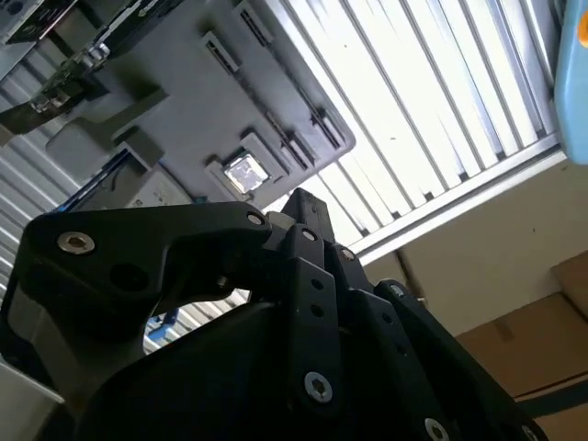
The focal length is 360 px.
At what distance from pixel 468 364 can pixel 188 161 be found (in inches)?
12.73

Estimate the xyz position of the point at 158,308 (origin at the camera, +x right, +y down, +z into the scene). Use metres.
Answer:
(-0.033, 0.021, 0.088)

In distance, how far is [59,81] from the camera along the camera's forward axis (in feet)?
0.867

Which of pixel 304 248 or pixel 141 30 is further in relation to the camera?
pixel 141 30

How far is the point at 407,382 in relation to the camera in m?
0.071

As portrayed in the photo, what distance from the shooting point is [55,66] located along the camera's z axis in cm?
32.5

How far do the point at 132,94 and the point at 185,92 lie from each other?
0.160ft

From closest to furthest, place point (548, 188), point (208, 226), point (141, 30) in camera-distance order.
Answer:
point (208, 226), point (141, 30), point (548, 188)

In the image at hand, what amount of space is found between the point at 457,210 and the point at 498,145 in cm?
7.8

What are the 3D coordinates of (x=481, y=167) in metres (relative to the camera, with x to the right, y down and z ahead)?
(0.194, -0.054, 0.372)

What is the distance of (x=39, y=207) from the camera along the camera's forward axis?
0.400 metres

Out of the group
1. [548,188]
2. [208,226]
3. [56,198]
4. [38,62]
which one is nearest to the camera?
[208,226]

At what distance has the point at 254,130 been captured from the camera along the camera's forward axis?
0.343m

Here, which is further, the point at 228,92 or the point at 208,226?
the point at 228,92

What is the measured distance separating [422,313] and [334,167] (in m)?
0.279

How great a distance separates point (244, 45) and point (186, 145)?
0.358ft

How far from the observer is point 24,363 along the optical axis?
7.7 centimetres

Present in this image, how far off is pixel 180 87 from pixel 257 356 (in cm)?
30.7

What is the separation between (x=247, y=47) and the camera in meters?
0.306

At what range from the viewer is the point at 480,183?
380 millimetres

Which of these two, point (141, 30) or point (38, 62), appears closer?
point (141, 30)

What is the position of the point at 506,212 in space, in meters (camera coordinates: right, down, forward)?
(0.768, -0.026, 1.299)

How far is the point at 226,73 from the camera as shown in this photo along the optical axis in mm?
318
